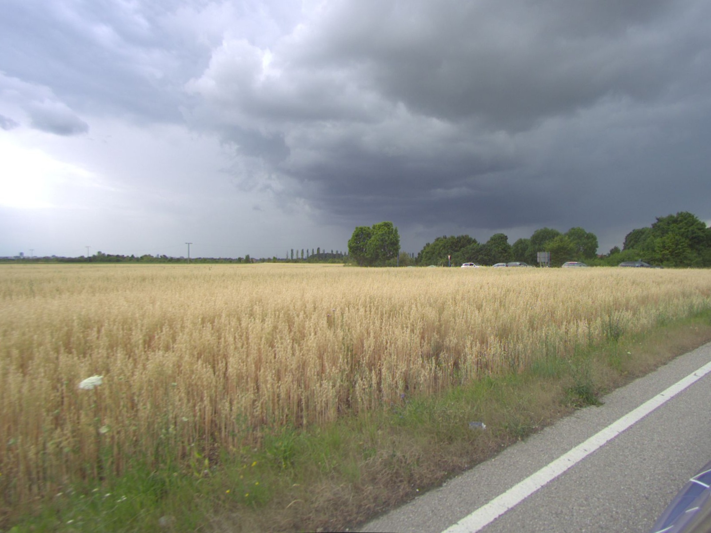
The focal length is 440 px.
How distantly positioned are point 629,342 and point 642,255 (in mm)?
79143

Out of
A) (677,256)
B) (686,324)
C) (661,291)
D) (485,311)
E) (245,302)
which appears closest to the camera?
(245,302)

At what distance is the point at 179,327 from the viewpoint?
470 cm

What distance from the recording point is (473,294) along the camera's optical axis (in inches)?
312

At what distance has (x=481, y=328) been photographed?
22.3 feet

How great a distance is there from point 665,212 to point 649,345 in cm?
8940

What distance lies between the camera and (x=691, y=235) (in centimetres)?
7356

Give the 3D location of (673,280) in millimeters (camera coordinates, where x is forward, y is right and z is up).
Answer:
(15030, 10704, -464)

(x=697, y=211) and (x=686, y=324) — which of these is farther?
(x=697, y=211)

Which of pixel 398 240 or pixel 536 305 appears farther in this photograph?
pixel 398 240

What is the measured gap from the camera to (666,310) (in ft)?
30.1

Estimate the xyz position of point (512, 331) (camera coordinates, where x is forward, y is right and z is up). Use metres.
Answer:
(7.16, 2.52, -1.01)

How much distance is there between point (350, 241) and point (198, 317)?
73377 millimetres

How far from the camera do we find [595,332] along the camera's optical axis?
24.1ft

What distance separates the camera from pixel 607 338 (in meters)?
7.48

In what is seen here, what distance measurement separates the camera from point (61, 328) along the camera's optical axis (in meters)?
4.07

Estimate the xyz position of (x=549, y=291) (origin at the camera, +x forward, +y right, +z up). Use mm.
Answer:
(9381, 4084, -505)

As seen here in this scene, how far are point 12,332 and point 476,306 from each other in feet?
20.5

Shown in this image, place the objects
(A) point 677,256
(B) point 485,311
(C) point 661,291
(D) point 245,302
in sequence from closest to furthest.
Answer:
(D) point 245,302
(B) point 485,311
(C) point 661,291
(A) point 677,256

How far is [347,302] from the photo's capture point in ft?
21.4

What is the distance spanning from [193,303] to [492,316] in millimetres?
4268

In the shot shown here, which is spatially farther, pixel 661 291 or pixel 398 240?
pixel 398 240

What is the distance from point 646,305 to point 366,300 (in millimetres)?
6950
